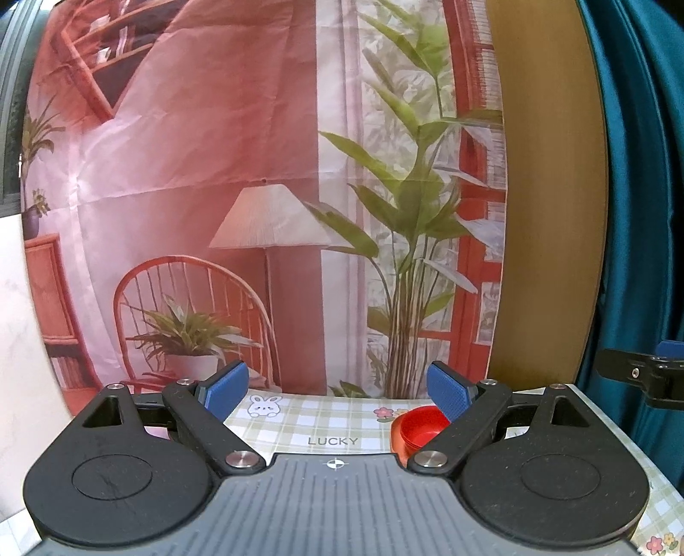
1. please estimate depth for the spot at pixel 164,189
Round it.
54 centimeters
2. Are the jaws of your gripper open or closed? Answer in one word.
Open
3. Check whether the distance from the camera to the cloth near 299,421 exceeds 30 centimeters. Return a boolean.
true
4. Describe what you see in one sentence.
Your black gripper with blue pads is held over a table with a checked cover, where a red bowl and an orange one sit together, in front of a backdrop printed with a pink room, a chair, a lamp and plants, with a teal curtain to the right.
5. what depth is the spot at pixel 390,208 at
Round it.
57 centimeters
